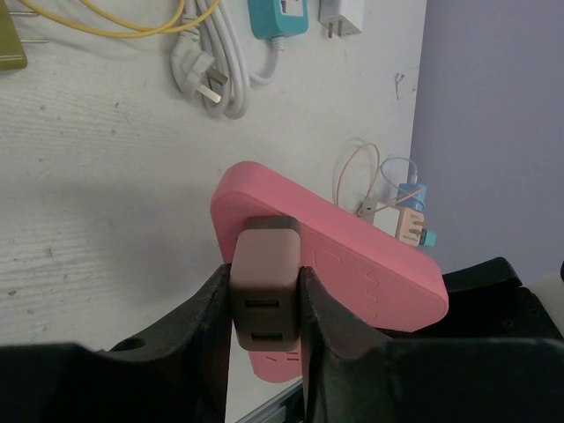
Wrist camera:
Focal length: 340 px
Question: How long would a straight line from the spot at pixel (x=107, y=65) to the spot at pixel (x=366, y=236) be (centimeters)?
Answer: I get 20.1 cm.

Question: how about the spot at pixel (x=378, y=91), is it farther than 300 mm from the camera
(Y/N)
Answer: Y.

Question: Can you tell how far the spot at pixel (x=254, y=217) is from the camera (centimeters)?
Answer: Somewhere near 15.9 cm.

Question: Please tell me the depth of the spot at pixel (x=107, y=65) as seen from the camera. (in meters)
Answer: Roughly 0.226 m from the viewpoint.

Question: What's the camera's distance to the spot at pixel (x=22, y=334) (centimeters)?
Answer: That's 20.8 cm.

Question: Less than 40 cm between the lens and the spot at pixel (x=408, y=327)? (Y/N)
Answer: Y.

